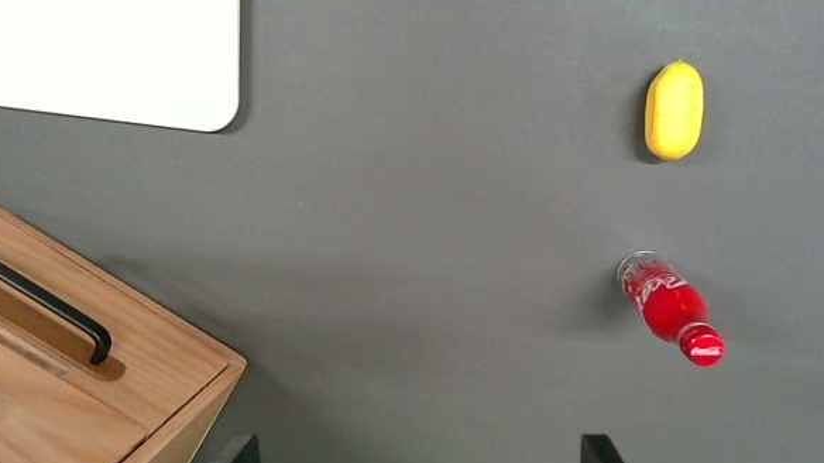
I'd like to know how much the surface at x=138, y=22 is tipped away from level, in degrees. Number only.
0
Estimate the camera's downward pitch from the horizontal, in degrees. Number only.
76
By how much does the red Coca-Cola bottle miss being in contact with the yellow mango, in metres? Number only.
0.10
